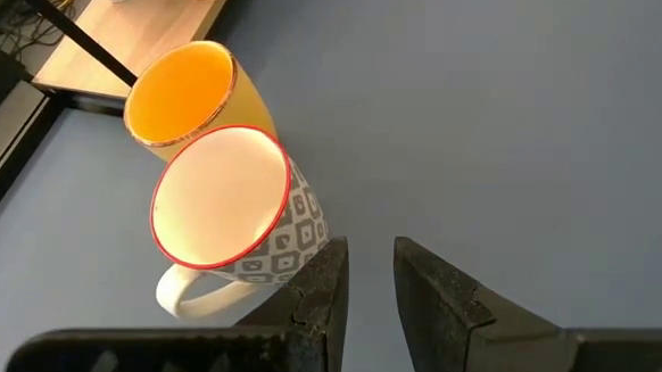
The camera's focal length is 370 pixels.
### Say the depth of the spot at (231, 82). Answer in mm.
I'd estimate 240 mm.

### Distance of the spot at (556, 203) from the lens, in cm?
About 25 cm.

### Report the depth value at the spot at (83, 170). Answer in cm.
That's 41 cm.

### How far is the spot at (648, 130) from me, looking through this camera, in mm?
Close to 253 mm.

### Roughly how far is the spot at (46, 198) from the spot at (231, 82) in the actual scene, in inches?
Around 12 in.

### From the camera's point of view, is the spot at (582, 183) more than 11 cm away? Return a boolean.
true

